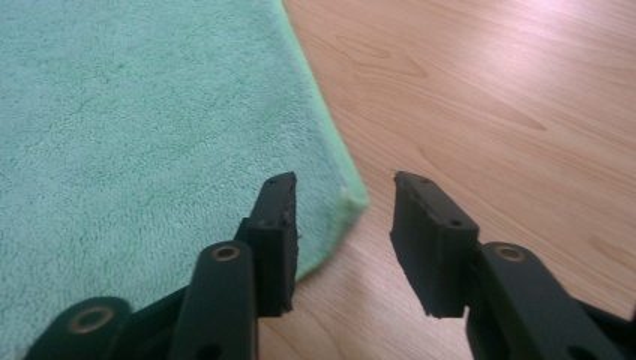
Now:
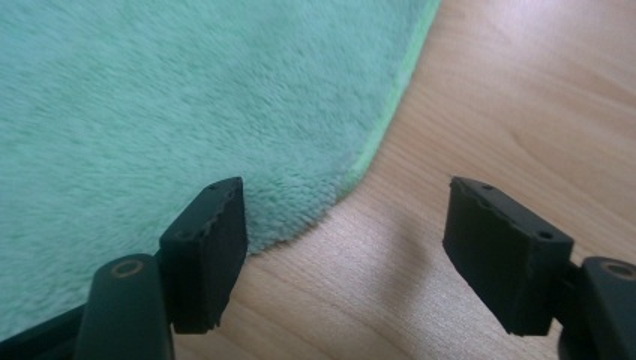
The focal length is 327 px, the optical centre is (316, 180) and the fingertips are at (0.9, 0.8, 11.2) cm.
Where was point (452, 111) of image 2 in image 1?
[369, 131]
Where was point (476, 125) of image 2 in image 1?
[388, 141]
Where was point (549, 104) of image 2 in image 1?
[450, 124]
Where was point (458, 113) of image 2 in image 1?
[374, 132]
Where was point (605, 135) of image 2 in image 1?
[497, 148]
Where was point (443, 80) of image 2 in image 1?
[366, 106]
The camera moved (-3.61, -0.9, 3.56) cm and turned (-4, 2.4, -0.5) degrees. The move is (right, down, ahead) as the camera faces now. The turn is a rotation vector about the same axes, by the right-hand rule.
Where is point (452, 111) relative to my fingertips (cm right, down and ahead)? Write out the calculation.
In image 1: (369, 131)
Lens distortion: small
Corrected for the turn = (369, 131) rotated by (4, -2.4, 0.5) degrees = (356, 108)
Disparity in x = 356 - 452 = -96 px
Pixels from centre = 356 - 316 = 40 px
Depth = (focal length · move right - pixels from centre · move ahead) / disparity = (327 · (-3.61) - 40 · 3.56) / (-96) = (-1180.47 - 142.4) / (-96) = -1322.87 / (-96) = 13.8 cm
Right of the camera = (x - centre x) · depth / focal length = (452 - 316) · 13.8 / 327 = 5.7 cm
Down from the camera = (y - centre y) · depth / focal length = (111 - 180) · 13.8 / 327 = -2.9 cm
From the fingertips = (right, down, depth) - fingertips = (5.7, -2.9, 13.8) - (0.9, 0.8, 11.2) = (4.8, -3.7, 2.6) cm
Between the fingers? no
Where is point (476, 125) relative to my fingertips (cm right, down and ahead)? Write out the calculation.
In image 1: (388, 141)
Lens distortion: small
Corrected for the turn = (388, 141) rotated by (4, -2.4, 0.5) degrees = (375, 119)
Disparity in x = 375 - 476 = -101 px
Pixels from centre = 375 - 316 = 59 px
Depth = (focal length · move right - pixels from centre · move ahead) / disparity = (327 · (-3.61) - 59 · 3.56) / (-101) = (-1180.47 - 210.04) / (-101) = -1390.51 / (-101) = 13.8 cm
Right of the camera = (x - centre x) · depth / focal length = (476 - 316) · 13.8 / 327 = 6.8 cm
Down from the camera = (y - centre y) · depth / focal length = (125 - 180) · 13.8 / 327 = -2.3 cm
From the fingertips = (right, down, depth) - fingertips = (6.8, -2.3, 13.8) - (0.9, 0.8, 11.2) = (5.9, -3.1, 2.6) cm
Between the fingers? no
